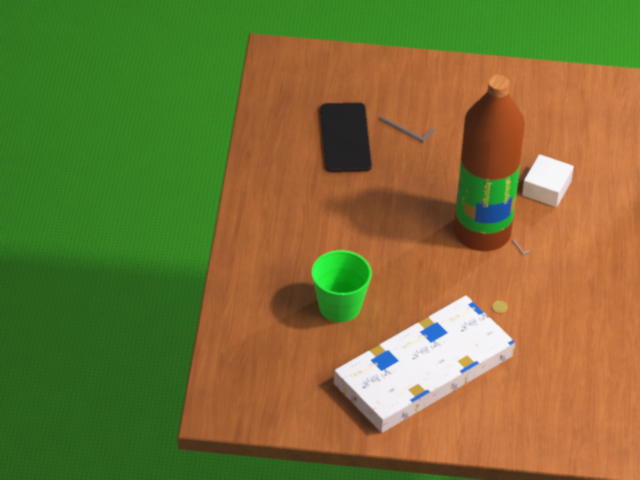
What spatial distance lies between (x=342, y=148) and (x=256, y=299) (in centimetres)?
33.6

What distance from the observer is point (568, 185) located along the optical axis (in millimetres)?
4001

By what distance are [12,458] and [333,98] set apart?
3.547 feet

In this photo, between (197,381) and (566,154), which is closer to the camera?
(197,381)

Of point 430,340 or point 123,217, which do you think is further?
point 123,217

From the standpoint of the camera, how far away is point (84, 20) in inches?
220.00

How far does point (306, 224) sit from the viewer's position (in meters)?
3.934

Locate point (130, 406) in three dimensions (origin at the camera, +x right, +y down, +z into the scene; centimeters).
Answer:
(-35.6, 31.3, 486.7)

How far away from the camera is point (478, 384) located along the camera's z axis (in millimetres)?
3729

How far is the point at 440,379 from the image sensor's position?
12.117ft

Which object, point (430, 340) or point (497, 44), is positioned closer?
point (430, 340)

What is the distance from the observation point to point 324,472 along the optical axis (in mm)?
4774

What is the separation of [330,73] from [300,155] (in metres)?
0.192

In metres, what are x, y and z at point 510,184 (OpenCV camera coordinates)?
(0.281, -0.082, 3.816)

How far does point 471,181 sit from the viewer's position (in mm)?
3810

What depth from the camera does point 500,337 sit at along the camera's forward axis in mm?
3750

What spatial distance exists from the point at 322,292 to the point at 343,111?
0.440 metres
